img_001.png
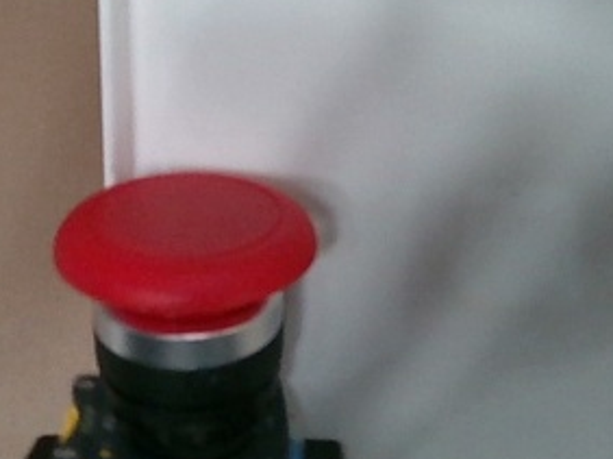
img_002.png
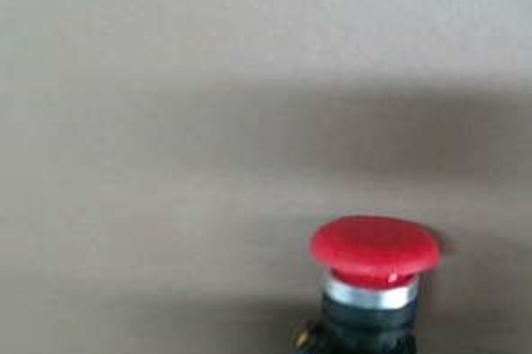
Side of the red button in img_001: left.
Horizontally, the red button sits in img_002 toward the right.
